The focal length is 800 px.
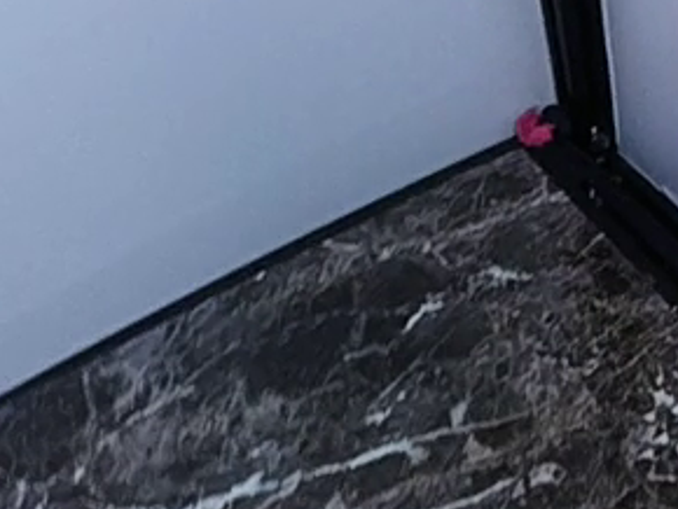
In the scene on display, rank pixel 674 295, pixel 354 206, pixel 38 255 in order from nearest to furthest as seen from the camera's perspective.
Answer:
pixel 674 295
pixel 38 255
pixel 354 206

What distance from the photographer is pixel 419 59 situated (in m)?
0.49

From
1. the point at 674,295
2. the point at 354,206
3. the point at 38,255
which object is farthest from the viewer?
the point at 354,206

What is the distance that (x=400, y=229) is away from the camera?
49.2 centimetres

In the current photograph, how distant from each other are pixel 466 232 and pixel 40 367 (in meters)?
0.30

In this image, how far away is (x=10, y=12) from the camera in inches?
15.52

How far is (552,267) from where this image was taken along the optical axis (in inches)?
17.00

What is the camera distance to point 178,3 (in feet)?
1.39

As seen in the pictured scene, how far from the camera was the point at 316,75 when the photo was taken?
478mm

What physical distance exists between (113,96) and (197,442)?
20.0cm

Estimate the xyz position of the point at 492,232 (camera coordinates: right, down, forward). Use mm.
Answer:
(90, -13, 465)

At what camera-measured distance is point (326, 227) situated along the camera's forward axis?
20.41 inches

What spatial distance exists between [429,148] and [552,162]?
8.6 cm

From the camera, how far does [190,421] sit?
437 millimetres

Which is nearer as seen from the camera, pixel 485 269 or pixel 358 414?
pixel 358 414

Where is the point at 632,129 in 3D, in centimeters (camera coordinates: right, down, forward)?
(19.7, -8.8, 51.5)

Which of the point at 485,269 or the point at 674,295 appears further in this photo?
the point at 485,269

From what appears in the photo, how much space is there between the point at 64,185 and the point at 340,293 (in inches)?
7.01

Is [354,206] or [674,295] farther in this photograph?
[354,206]

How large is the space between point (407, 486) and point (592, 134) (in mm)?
294

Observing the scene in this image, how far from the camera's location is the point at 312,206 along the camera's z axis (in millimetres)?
530

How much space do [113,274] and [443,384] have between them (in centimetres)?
23.4

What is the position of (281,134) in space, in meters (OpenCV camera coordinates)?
(-0.036, -0.075, 0.494)
